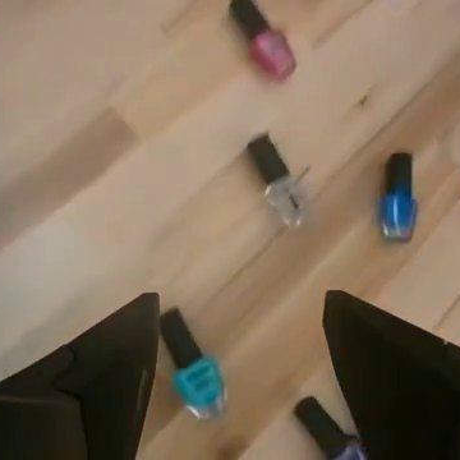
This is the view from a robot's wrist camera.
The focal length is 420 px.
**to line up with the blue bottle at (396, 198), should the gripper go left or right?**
right

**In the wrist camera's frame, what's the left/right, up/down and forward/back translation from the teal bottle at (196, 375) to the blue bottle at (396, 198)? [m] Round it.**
right: 0.13 m / up: 0.10 m / forward: 0.05 m

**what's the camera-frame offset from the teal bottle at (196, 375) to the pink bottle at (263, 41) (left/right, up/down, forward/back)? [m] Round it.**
right: 0.04 m / up: 0.20 m / forward: 0.05 m

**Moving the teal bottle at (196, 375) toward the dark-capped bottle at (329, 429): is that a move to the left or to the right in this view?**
right

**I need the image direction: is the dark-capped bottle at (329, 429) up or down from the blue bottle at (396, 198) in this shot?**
down

